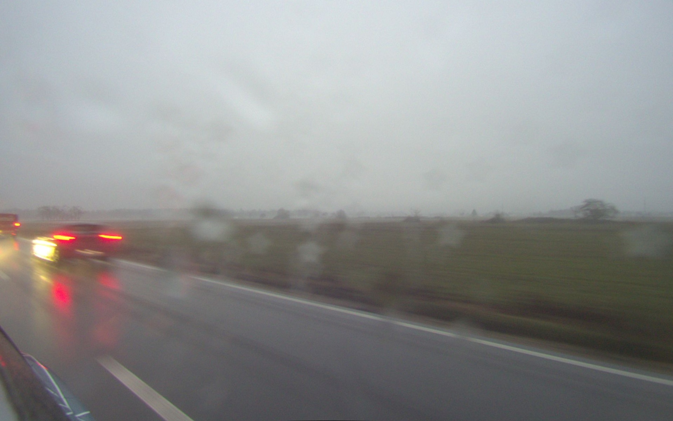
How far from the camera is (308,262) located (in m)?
20.1

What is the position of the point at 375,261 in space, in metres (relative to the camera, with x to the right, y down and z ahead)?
(2.53, 2.89, 20.04)

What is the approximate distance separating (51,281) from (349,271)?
1117cm

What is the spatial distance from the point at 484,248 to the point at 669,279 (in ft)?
48.8

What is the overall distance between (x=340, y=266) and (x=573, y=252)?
1866 centimetres

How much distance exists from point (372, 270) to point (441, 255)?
8.26 metres

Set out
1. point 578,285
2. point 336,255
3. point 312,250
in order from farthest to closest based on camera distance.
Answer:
point 312,250, point 336,255, point 578,285

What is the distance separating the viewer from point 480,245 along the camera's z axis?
31.8m

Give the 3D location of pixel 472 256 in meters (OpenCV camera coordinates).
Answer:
(8.98, 2.92, 22.28)

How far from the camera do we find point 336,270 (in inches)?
651

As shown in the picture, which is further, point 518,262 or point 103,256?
point 518,262

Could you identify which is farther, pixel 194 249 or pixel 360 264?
pixel 194 249

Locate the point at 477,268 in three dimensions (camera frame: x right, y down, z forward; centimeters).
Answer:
(695, 271, 1659)

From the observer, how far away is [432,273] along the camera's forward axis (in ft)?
52.0

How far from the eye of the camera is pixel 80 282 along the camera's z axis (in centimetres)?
881

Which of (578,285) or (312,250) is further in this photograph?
(312,250)

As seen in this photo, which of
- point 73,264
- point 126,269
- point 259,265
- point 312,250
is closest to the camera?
point 73,264

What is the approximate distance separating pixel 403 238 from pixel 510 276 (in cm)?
2878

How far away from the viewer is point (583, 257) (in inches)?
848

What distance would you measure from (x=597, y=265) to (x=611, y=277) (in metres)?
4.93

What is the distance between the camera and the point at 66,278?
8.95m

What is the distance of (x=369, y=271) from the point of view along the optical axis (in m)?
16.4

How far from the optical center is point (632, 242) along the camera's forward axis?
32577 millimetres
